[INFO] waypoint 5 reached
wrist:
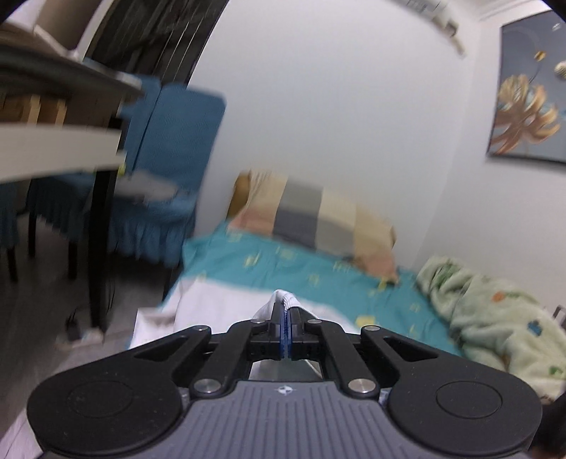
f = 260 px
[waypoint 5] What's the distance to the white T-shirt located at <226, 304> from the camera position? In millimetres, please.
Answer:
446 mm
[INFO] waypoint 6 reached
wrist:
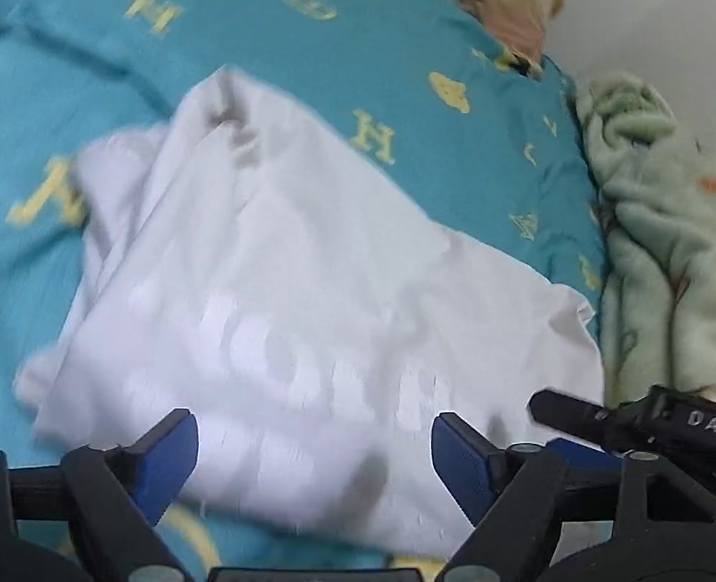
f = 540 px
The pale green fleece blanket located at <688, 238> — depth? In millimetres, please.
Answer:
566 mm
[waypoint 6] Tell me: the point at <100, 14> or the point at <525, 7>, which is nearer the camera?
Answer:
the point at <100, 14>
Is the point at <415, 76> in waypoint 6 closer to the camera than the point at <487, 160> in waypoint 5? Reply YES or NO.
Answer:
YES
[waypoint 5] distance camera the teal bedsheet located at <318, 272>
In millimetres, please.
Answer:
820 mm
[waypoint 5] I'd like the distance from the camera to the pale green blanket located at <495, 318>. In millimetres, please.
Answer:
497 mm
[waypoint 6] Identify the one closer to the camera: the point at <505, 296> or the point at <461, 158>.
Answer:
the point at <505, 296>
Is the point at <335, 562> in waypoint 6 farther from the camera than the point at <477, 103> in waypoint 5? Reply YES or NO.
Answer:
NO
